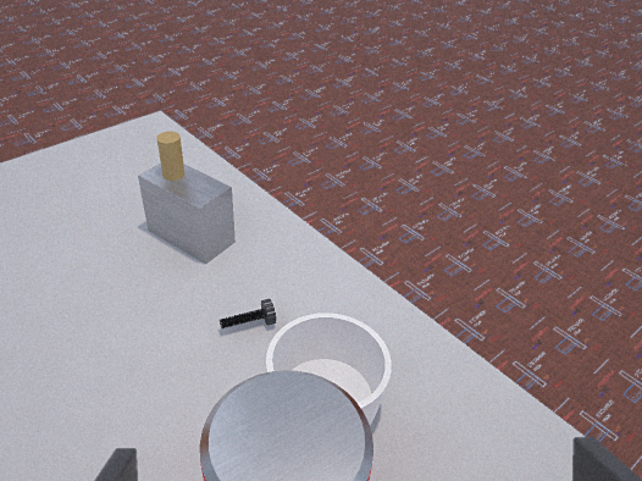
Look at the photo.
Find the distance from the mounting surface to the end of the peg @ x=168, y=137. 3.5 cm
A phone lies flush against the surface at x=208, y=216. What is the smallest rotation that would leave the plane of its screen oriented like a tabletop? 90 deg
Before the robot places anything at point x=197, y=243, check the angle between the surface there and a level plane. 90 deg
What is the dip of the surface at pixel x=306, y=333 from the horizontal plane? 84 deg
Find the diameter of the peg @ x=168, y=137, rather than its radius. 1.8 cm
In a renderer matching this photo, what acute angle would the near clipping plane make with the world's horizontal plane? 50 deg
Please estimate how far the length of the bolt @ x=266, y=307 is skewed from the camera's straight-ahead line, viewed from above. 66 deg
